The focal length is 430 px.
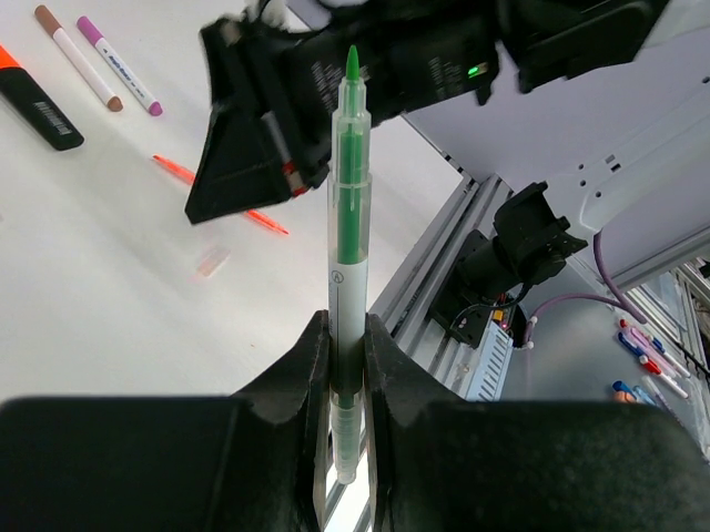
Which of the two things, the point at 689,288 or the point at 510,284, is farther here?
the point at 689,288

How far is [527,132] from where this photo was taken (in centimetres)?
71.8

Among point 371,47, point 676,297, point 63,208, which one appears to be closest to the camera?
point 371,47

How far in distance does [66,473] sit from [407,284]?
1.541 feet

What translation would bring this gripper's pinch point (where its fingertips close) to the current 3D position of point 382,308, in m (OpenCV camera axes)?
(0.028, 0.021, 0.299)

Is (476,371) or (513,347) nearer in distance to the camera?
(476,371)

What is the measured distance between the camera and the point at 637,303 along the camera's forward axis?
828mm

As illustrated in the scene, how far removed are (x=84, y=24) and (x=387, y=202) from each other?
0.37m

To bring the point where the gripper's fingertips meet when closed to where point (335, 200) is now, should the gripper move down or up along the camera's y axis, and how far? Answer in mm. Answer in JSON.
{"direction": "up", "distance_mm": 36}

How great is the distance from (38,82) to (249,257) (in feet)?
0.75

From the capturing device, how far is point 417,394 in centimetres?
8.0

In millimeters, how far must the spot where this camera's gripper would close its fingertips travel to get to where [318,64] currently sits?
146

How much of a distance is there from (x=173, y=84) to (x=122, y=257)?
22.5cm

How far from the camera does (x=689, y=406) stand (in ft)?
2.32

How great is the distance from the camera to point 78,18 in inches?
16.74

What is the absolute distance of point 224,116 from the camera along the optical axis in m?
0.24

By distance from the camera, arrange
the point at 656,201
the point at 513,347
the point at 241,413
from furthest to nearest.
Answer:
the point at 656,201, the point at 513,347, the point at 241,413

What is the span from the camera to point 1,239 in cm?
28.3

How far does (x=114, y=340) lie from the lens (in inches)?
11.37

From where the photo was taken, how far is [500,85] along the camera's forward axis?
69.5cm

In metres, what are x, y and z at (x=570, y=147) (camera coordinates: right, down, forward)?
(0.351, -0.201, 0.703)

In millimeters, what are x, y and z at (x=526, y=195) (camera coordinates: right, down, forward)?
(178, -78, 451)

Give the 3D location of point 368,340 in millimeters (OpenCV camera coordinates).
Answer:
(3, 19, 116)

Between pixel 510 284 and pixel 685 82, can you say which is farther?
pixel 685 82

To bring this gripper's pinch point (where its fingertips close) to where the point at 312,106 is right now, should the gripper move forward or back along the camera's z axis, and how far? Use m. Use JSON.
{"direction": "forward", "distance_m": 0.081}

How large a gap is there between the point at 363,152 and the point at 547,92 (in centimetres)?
69.4

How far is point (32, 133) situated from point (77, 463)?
0.40 meters
